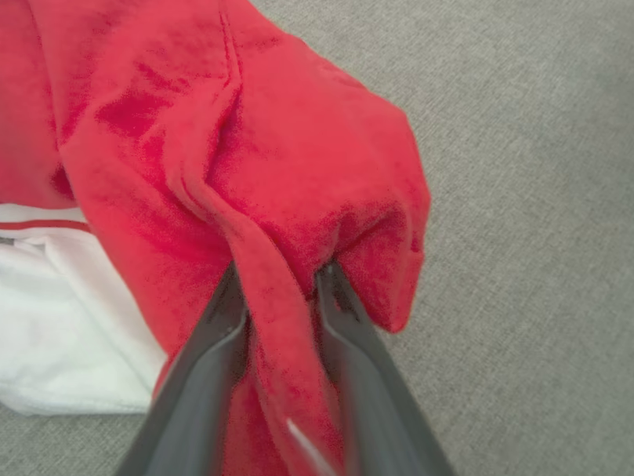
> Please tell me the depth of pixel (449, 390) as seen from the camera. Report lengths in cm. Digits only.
14.1
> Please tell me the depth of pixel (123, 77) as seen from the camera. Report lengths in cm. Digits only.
10.9
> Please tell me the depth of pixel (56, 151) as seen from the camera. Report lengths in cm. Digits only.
11.0
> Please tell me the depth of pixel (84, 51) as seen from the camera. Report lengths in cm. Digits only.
11.0
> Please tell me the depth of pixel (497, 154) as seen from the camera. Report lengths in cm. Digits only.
18.3
